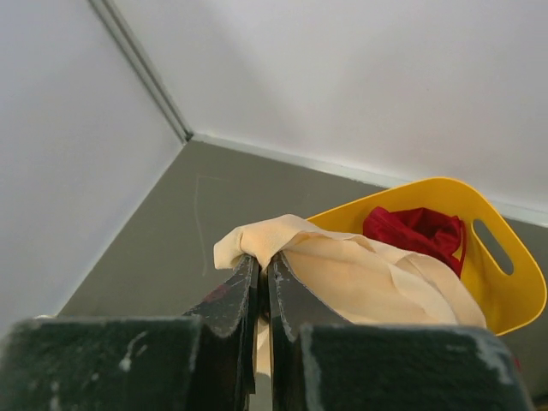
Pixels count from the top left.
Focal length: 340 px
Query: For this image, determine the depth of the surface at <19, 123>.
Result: 53.4 cm
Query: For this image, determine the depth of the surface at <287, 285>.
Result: 9.9 cm
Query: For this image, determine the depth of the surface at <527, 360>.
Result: 41.7 cm
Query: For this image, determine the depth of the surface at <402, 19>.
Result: 39.0 cm
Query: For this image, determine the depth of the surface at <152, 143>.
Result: 77.4 cm
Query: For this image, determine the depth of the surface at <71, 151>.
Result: 61.8 cm
